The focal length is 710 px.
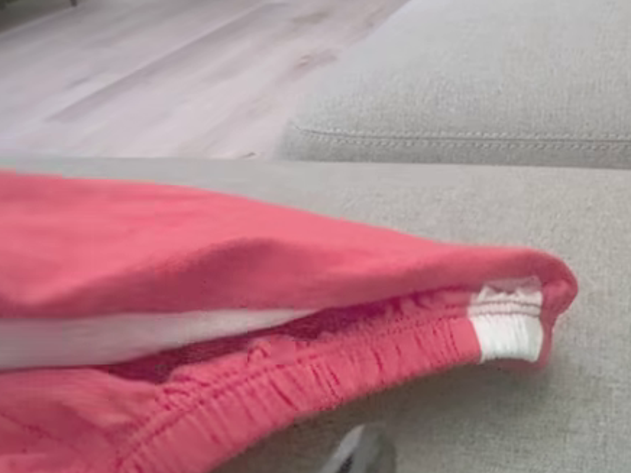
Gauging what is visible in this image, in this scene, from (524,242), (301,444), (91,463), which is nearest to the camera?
(91,463)

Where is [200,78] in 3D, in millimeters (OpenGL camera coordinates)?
(-271, 388, -2083)

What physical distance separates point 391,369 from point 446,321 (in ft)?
0.065

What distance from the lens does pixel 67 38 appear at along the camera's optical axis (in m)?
2.686

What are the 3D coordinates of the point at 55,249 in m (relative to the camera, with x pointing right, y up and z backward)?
(-0.063, -0.005, -0.205)

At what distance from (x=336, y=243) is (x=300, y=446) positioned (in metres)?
0.056

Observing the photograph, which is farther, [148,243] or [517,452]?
[148,243]

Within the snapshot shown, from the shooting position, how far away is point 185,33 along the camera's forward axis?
8.363 ft

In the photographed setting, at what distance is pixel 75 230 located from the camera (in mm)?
218

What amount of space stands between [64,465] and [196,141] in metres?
1.521

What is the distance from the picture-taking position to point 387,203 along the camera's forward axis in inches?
13.19

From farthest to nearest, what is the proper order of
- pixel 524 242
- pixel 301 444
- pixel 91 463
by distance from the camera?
pixel 524 242
pixel 301 444
pixel 91 463

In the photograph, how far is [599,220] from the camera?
29.2cm

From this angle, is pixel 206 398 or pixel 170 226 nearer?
pixel 206 398

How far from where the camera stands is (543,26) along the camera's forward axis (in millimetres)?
650

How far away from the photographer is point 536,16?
67.6cm

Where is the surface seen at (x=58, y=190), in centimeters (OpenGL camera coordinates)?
(-7.1, 1.1, -24.1)

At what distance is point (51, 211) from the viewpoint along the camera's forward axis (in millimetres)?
229

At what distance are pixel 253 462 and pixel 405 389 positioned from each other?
0.047 metres

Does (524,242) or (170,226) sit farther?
(524,242)

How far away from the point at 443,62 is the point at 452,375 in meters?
0.451

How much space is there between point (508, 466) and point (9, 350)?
0.124 meters

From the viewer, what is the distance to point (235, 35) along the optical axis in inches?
96.72
